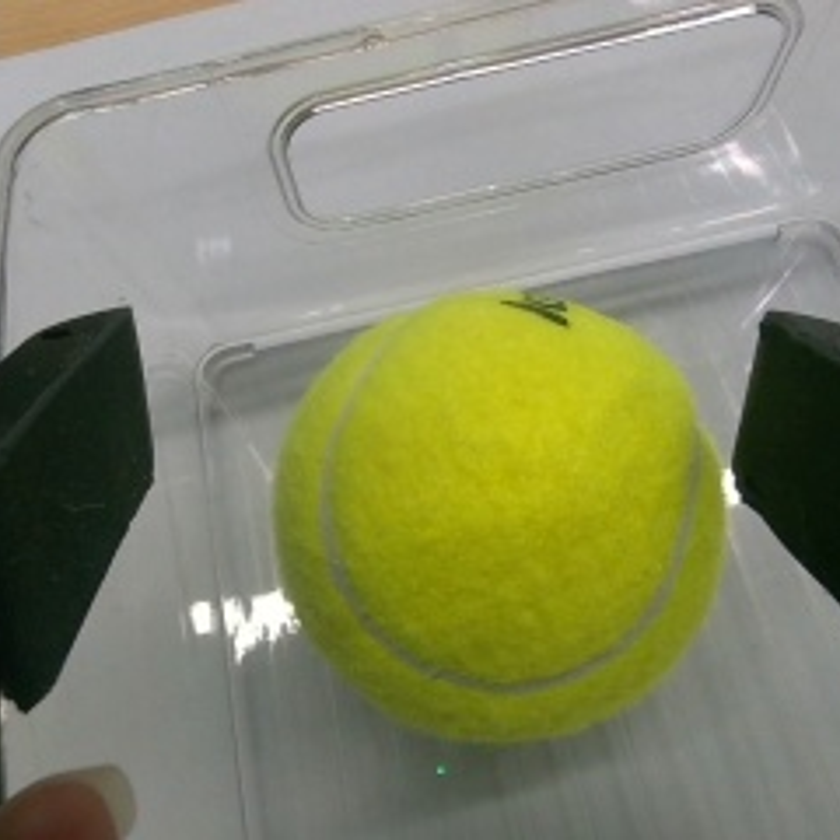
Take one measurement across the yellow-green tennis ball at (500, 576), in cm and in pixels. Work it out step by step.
True span ≈ 5.6 cm
Endpoints: (500, 295), (500, 740)
Span in the image = 740 - 295 = 445 px
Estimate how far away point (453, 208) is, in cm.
18.3
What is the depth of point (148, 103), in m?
0.110
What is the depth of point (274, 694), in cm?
14.1
